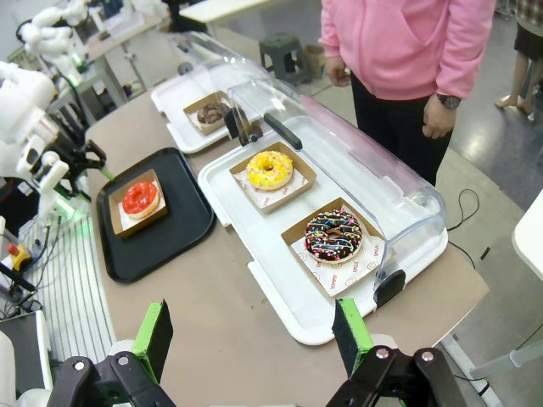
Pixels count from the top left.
The real-world width of the red glazed donut @ (140,201) is close to 91 millimetres.
